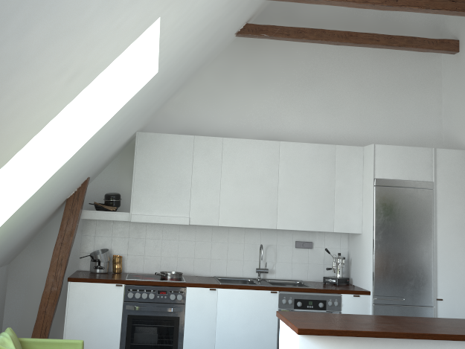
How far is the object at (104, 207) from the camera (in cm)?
683.3
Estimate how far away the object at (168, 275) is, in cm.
667.1
